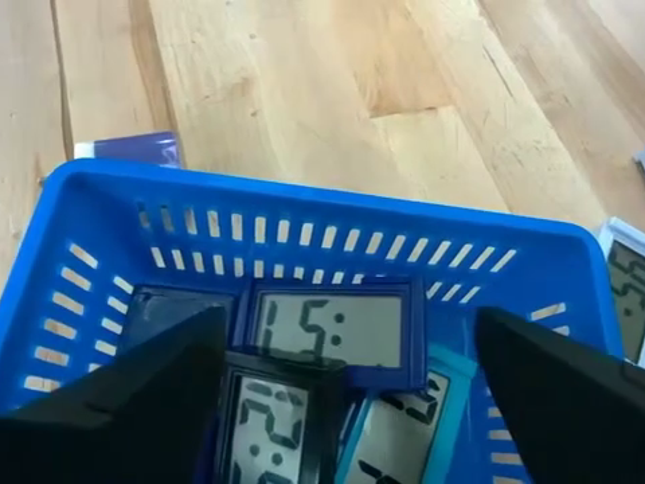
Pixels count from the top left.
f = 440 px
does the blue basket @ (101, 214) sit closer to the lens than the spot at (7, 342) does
No.
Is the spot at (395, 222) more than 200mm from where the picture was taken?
No.
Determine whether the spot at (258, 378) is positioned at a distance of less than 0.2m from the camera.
Yes.
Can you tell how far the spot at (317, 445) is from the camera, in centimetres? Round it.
11cm.
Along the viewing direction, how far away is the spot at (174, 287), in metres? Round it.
0.15m.
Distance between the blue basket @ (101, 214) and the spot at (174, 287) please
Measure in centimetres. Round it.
4cm.
